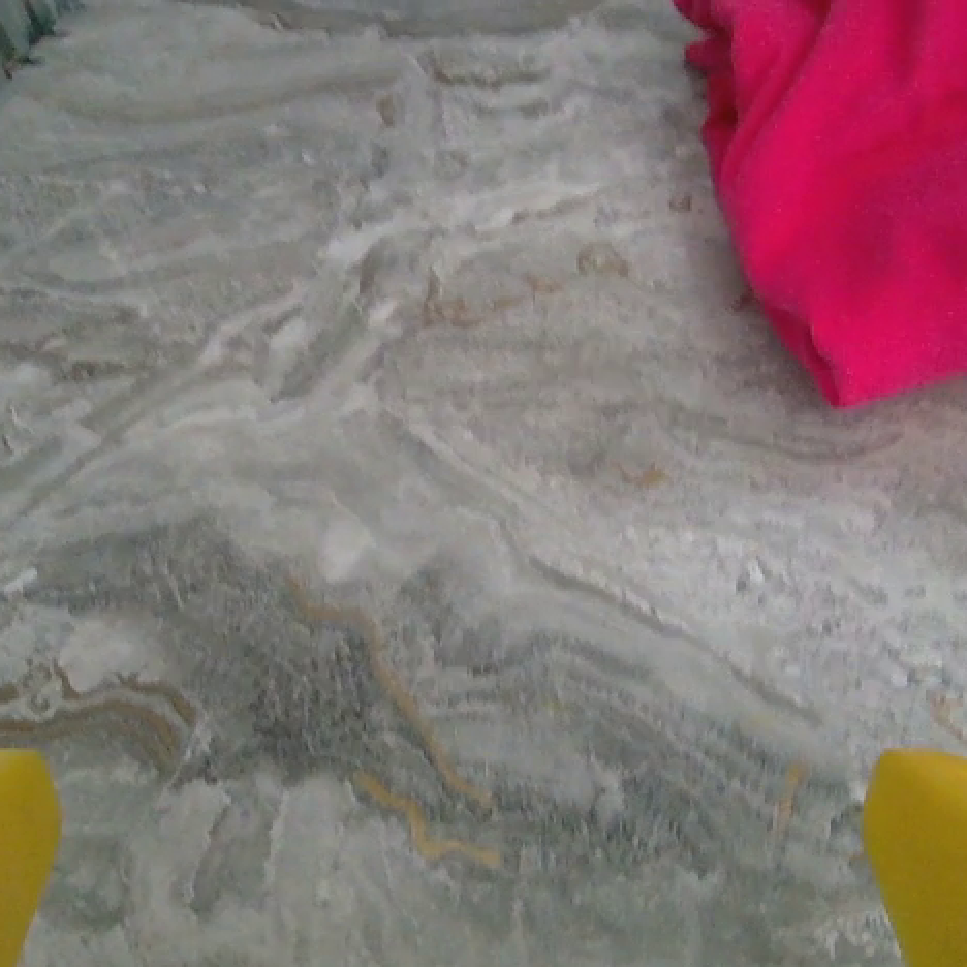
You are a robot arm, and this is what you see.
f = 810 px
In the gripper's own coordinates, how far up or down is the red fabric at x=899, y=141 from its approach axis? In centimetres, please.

Target offset 6.5 cm up.

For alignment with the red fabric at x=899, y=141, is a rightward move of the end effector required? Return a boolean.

True

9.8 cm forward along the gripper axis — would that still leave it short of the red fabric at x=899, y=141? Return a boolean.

True

